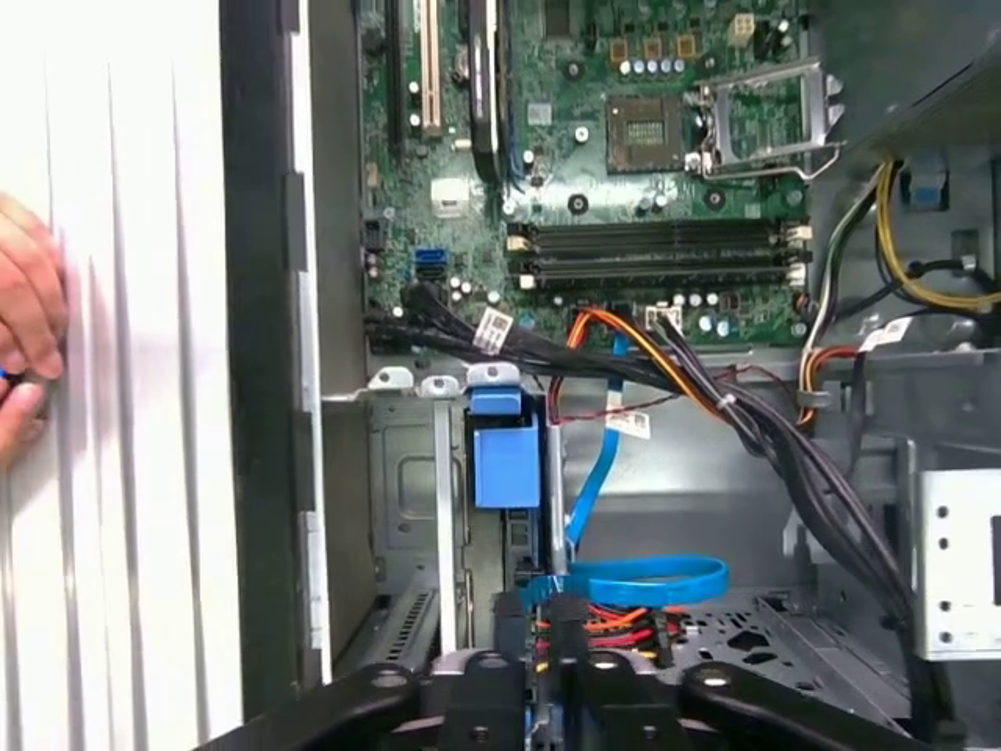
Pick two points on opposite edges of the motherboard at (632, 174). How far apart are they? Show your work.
Real span ≈ 24.0 cm
Opposite edges: (363, 174), (800, 174)
Apparent span = 800 - 363 = 437 px
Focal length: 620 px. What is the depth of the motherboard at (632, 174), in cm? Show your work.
Depth = focal length * real span / apparent span = 620 * 24.0 / 437 = 34.1 cm
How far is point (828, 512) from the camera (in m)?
0.24
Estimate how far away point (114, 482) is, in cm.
37.5
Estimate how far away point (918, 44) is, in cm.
25.3
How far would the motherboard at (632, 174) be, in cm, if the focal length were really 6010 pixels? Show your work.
Depth = focal length * real span / apparent span = 6010 * 24.0 / 437 = 330.1 cm
